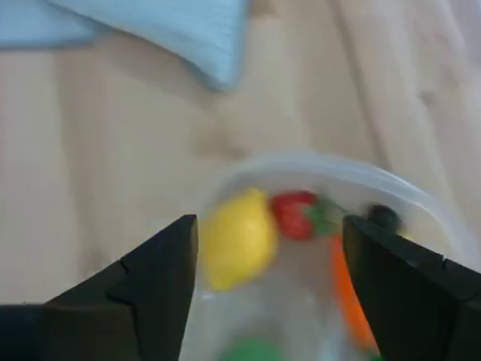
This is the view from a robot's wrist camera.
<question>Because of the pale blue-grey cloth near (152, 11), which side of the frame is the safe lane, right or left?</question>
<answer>right</answer>
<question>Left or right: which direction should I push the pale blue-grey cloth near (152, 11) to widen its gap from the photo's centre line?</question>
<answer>left</answer>
